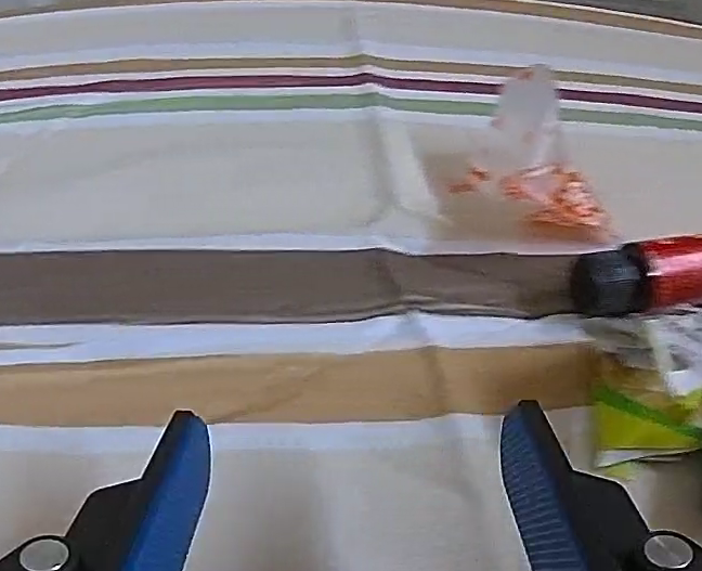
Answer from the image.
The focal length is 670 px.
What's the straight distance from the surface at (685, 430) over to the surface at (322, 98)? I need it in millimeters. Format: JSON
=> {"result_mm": 204}
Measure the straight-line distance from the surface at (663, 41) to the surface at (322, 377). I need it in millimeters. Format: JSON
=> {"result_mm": 339}
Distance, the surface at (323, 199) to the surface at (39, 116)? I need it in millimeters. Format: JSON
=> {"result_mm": 142}
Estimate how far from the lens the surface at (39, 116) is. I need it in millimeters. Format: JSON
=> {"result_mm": 269}
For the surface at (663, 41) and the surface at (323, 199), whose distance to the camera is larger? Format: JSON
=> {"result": "surface at (663, 41)"}
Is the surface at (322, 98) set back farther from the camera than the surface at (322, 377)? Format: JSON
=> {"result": true}
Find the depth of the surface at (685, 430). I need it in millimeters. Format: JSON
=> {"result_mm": 159}
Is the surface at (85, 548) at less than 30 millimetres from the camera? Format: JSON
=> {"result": false}
